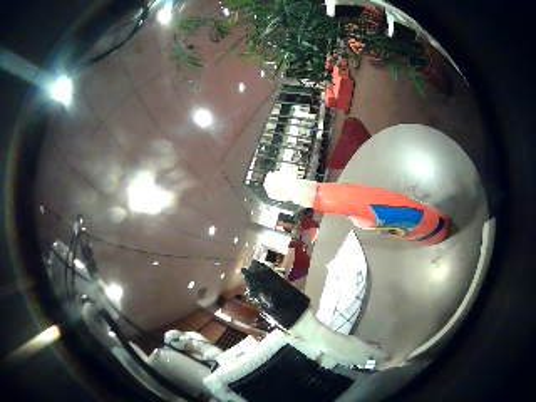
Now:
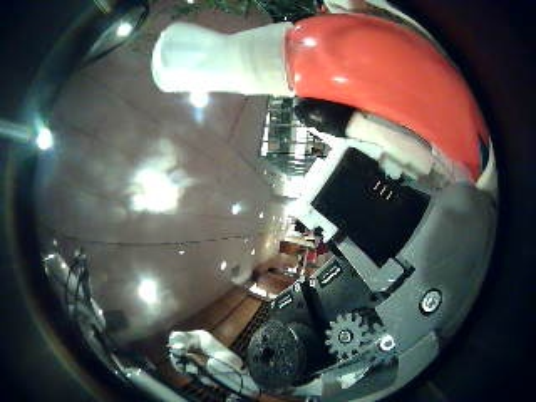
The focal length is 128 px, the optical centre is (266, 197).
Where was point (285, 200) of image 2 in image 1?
[261, 228]
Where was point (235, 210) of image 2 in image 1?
[211, 232]
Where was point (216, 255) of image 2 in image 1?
[187, 274]
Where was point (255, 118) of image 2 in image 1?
[247, 147]
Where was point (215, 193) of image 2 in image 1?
[196, 211]
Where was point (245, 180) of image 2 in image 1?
[227, 204]
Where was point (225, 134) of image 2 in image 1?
[217, 158]
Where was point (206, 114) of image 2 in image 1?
[206, 136]
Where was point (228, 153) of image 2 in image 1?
[217, 176]
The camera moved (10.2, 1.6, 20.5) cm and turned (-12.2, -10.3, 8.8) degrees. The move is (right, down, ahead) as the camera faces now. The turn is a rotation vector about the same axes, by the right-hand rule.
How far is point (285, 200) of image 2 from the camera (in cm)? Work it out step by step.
In image 1: (261, 228)
Lens distortion: small
Without the rotation = (261, 228) rotated by (12.2, 10.3, -8.8) degrees = (287, 199)
Disparity in x = 287 - 285 = 2 px, too small to triangulate
Depth ~ 614.0 cm
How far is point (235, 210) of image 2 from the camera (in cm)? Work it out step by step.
In image 1: (211, 232)
Lens distortion: small
Without the rotation = (211, 232) rotated by (12.2, 10.3, -8.8) degrees = (241, 208)
Disparity in x = 241 - 235 = 6 px, too small to triangulate
Depth ~ 361.3 cm
